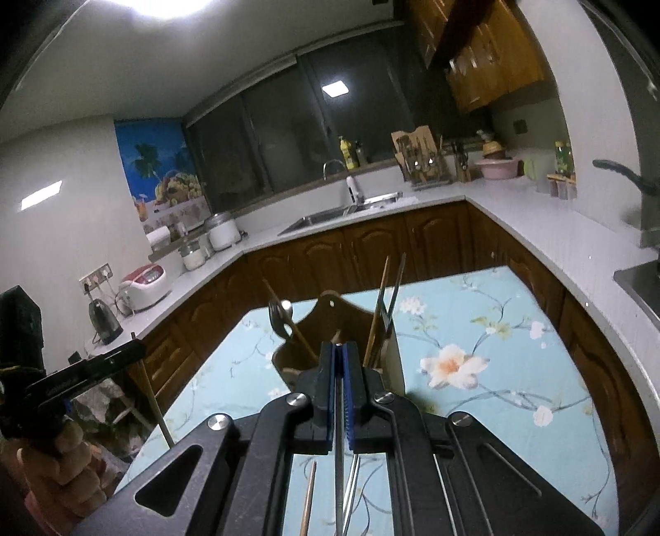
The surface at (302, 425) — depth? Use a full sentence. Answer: Along the camera's viewing axis, the surface at (302, 425) is 0.2 ft out.
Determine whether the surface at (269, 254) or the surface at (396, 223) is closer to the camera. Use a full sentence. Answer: Of the surface at (269, 254) and the surface at (396, 223), the lower depth value goes to the surface at (396, 223).
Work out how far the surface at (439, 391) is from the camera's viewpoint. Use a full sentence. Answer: From the viewpoint of this photo, the surface at (439, 391) is 1.0 ft away.
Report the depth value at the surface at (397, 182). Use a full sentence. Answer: In this image, the depth of the surface at (397, 182) is roughly 5.3 ft.
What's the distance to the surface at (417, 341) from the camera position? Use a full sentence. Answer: Along the camera's viewing axis, the surface at (417, 341) is 1.4 ft out.
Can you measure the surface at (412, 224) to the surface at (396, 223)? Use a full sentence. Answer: The actual distance between the surface at (412, 224) and the surface at (396, 223) is close to 0.3 ft.
